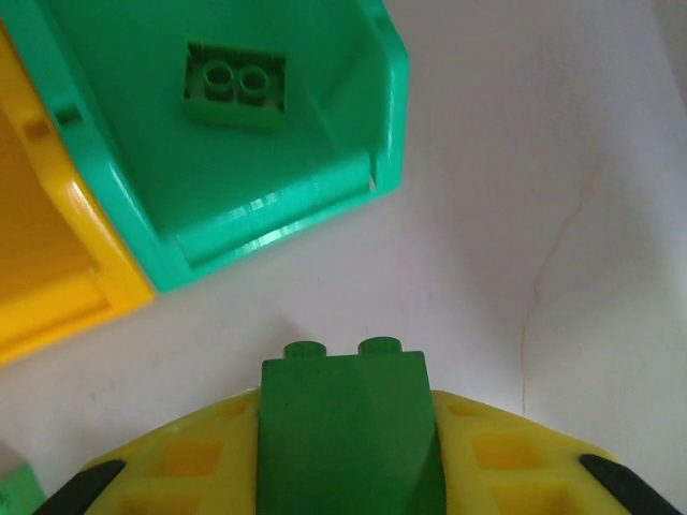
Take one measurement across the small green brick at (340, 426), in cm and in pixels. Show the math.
Real size ≈ 3.1 cm
Edge pixels: (259, 426), (435, 426)
Apparent size = 435 - 259 = 176 px
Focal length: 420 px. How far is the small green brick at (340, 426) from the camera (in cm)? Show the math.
Depth = focal length * real size / apparent size = 420 * 3.1 / 176 = 7.4 cm
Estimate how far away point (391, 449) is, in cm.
7.4
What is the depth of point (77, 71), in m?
0.152
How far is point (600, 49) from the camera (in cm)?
28.9
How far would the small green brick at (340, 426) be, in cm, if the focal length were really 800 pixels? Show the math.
Depth = focal length * real size / apparent size = 800 * 3.1 / 176 = 14.1 cm
